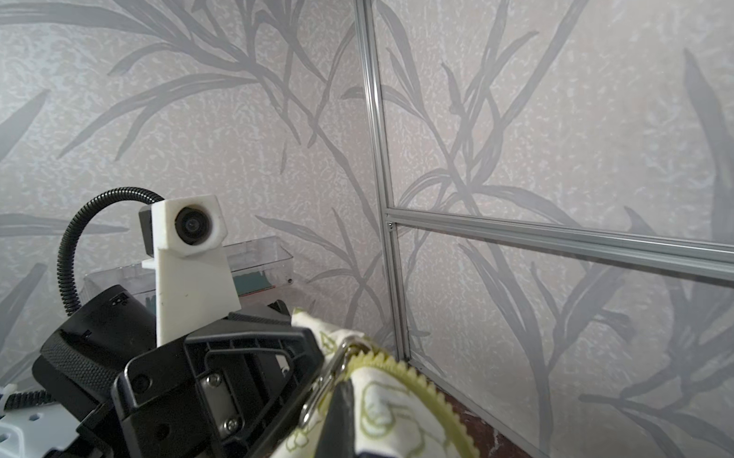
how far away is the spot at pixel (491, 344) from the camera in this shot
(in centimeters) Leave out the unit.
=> 67.3
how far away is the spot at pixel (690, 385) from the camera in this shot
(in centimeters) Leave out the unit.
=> 41.9
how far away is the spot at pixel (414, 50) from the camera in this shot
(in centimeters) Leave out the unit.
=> 66.6
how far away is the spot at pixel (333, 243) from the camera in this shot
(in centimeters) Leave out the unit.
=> 80.4
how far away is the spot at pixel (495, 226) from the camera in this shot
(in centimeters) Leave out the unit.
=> 56.3
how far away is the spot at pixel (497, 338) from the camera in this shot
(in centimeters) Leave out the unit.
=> 65.8
